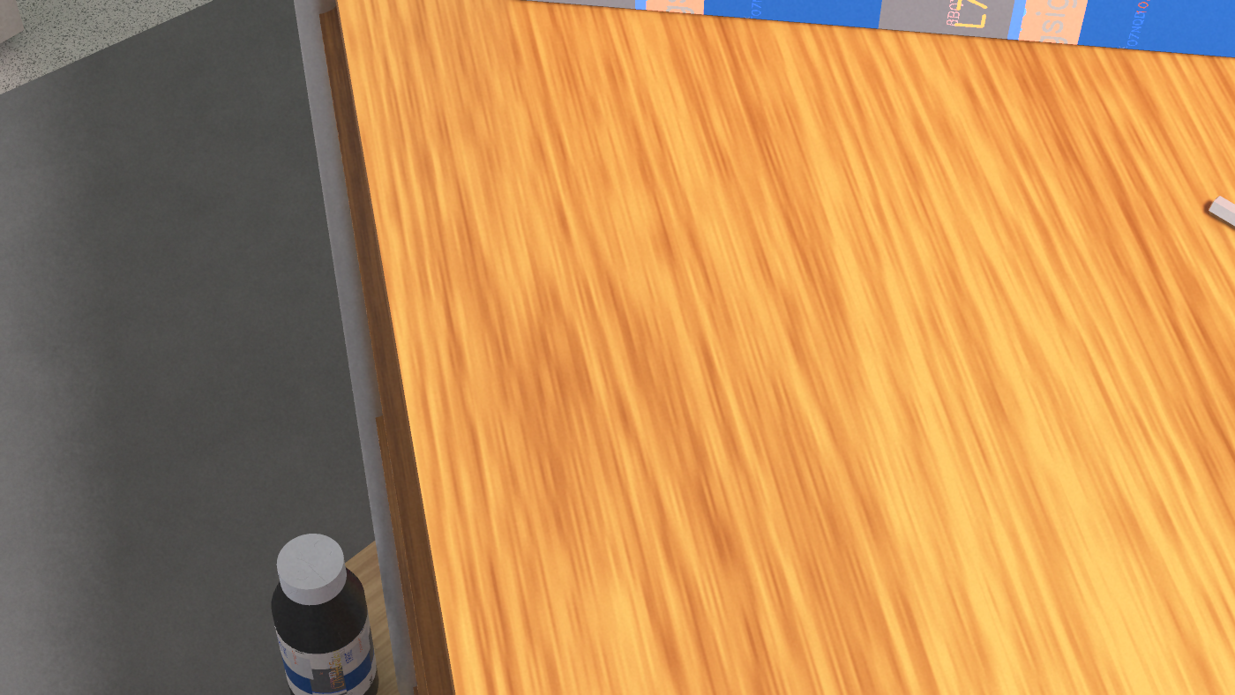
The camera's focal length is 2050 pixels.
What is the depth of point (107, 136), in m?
1.247
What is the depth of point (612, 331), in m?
0.298
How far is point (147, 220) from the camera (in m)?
1.202
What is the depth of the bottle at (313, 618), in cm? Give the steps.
Real span ~ 4.2 cm
Edge pixels: (275, 625), (367, 610)
Span in the image = sqrt((367 - 275)**2 + (625 - 610)**2) = 93 px
Distance from the camera = focal length * real span / span in the image = 2050 * 4.2 / 93 = 92.6 cm
